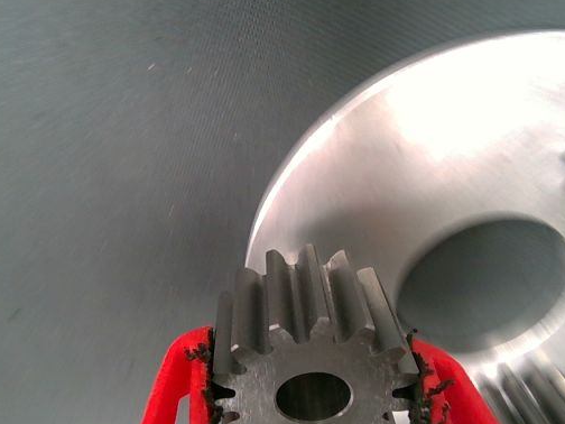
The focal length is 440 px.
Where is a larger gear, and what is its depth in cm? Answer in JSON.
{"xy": [313, 355], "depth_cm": 7.8}
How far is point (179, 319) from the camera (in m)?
0.144
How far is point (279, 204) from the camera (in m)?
0.117
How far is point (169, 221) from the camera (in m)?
0.126
